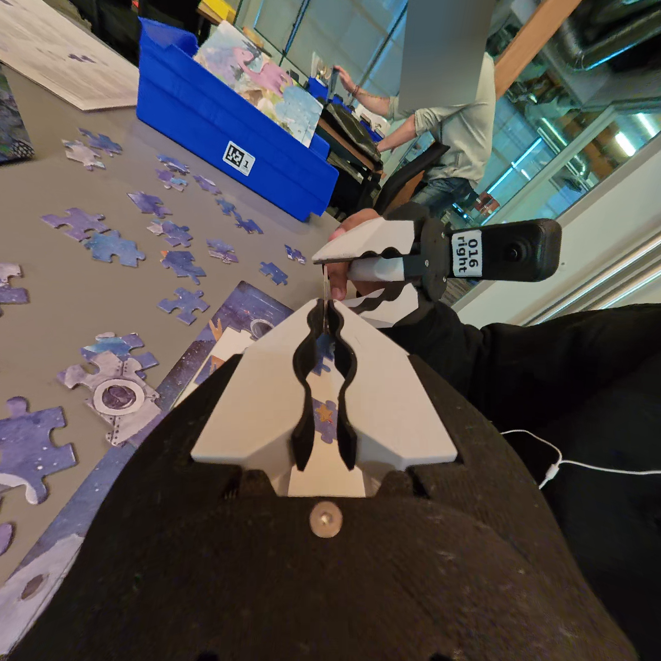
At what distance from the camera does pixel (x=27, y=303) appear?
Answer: 0.158 meters
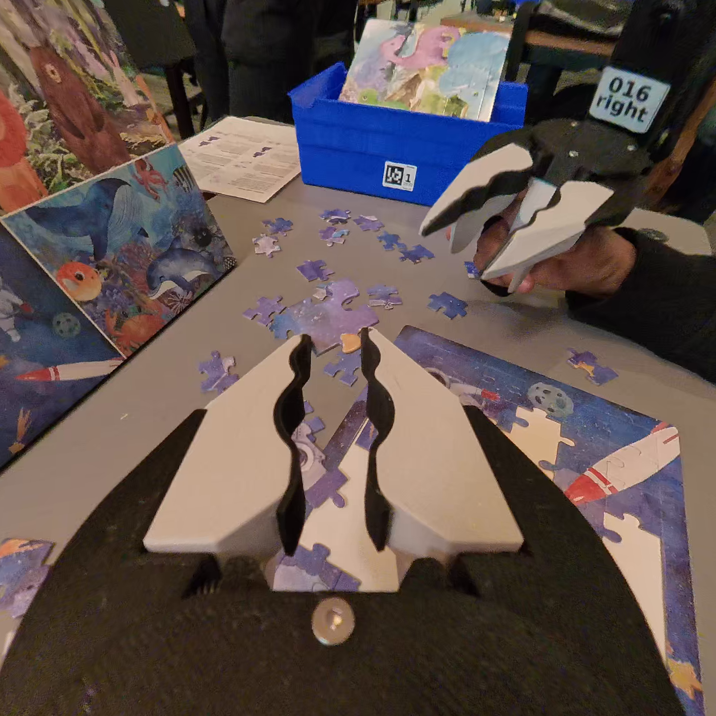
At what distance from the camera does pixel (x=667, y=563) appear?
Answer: 0.208 meters
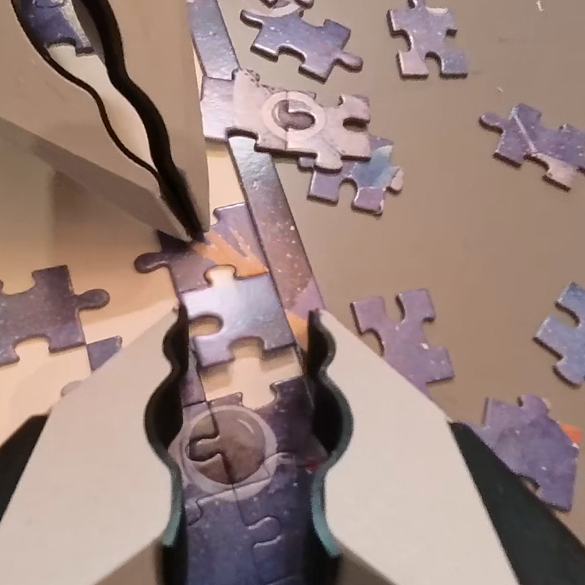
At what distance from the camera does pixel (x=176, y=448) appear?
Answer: 0.143 meters
